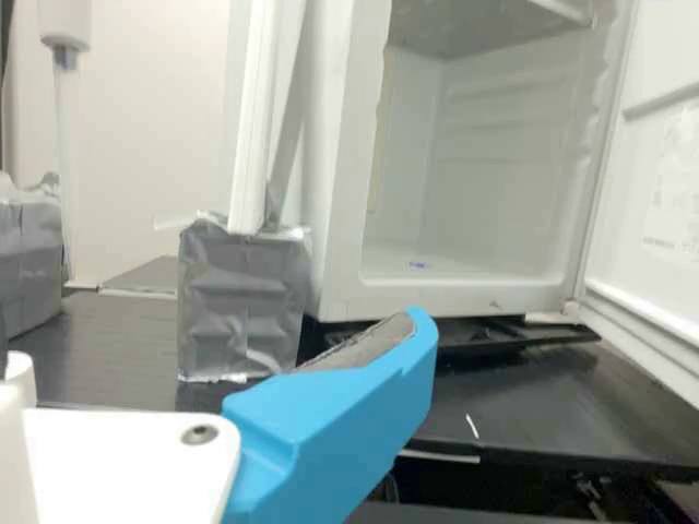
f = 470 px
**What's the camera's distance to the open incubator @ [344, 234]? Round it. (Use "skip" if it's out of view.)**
About 15 in.

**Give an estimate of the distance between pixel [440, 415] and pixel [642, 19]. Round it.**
About 16 in.

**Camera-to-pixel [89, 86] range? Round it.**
About 39 in.

